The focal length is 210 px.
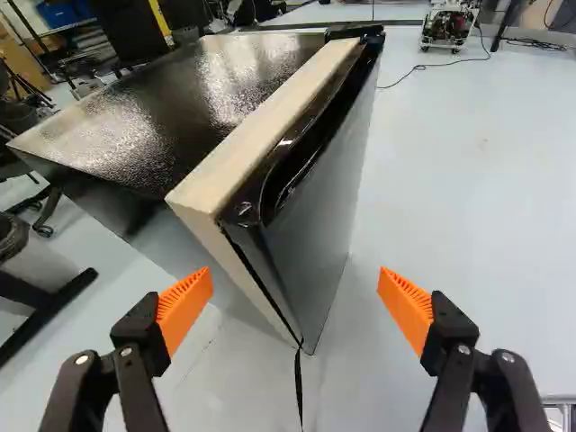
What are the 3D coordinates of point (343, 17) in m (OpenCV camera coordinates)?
(0.815, -3.638, 3.708)

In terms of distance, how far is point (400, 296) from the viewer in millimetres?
148

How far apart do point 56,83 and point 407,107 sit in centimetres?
517.1

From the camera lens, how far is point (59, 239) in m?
1.217

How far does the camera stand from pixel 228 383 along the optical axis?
0.735 m

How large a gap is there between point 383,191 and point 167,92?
1.126m

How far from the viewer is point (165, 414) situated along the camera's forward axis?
0.696 metres

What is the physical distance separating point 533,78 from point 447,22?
1066 mm

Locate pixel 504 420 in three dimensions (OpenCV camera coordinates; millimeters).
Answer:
(83, 79, 81)

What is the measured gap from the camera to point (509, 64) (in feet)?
6.855

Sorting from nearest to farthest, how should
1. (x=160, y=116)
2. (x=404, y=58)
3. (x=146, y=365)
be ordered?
(x=146, y=365)
(x=160, y=116)
(x=404, y=58)

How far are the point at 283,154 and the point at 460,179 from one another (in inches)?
55.20

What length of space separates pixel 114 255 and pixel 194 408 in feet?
2.846

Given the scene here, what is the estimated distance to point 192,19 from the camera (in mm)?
3367

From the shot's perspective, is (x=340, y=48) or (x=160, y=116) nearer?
(x=160, y=116)

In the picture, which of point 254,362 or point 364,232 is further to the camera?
point 364,232

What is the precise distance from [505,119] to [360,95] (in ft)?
6.501

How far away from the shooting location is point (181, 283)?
15.4 centimetres

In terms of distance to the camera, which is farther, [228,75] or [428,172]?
[428,172]

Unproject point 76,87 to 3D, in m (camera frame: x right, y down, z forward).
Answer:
(-2.796, -1.732, 2.610)

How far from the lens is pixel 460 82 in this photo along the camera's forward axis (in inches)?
76.20

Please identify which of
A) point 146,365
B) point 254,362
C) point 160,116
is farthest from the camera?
point 254,362

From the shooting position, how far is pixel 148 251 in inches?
16.32
